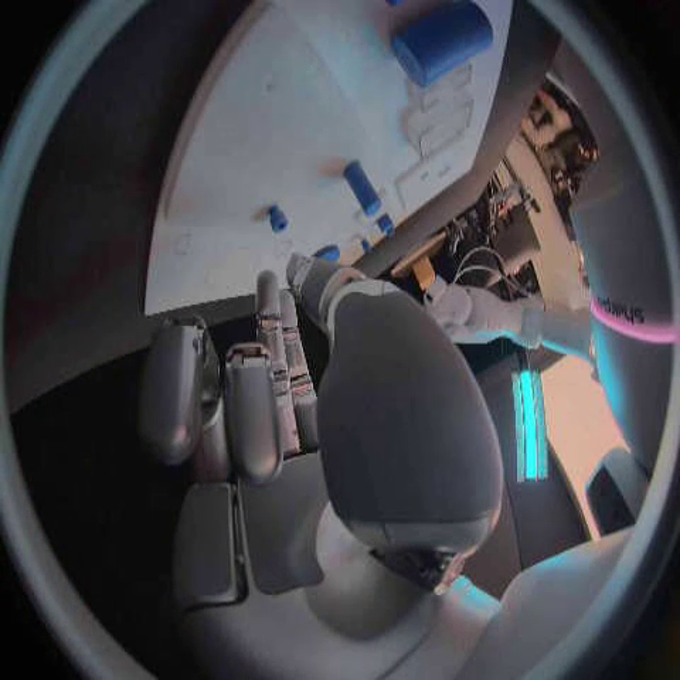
### What's the camera's distance to pixel (244,259) (metres)? Just the number.
0.187

### Can you tell if pixel (459,197) is more than 0.9 metres away from the camera? Return a boolean.
false

### Length of the straight line joining pixel (361,184) and pixel (350,231) (metres)? Just the number.
0.141

### I need to know which is nearer the camera, pixel (373,138) or pixel (350,231).
pixel (373,138)

